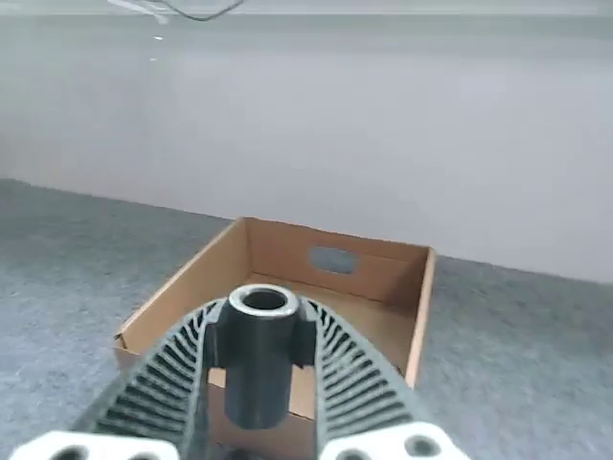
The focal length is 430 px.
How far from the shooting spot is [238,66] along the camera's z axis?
0.464 m

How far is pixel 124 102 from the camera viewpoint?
1.782 ft

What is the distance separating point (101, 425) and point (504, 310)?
0.371m

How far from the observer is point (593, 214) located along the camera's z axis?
395 mm

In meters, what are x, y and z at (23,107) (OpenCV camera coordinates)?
(-0.394, -0.162, 0.622)

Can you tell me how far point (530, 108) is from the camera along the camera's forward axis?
0.379m

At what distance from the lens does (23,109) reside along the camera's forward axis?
2.042 ft

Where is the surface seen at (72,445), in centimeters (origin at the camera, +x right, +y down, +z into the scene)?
(-3.6, 3.5, 6.9)

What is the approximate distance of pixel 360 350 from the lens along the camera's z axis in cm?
10.2

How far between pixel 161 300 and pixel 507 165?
32.5 centimetres

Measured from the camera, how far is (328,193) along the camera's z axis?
48.8 centimetres

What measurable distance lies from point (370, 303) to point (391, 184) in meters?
0.132

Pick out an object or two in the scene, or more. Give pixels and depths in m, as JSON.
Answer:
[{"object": "dark grey sleeve", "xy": [257, 356], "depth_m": 0.112}]

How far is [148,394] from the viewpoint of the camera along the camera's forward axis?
0.280ft

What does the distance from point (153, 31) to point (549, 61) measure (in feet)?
1.298

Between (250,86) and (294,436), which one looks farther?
(250,86)

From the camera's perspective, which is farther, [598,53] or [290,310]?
[598,53]

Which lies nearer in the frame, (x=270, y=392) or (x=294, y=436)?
(x=270, y=392)
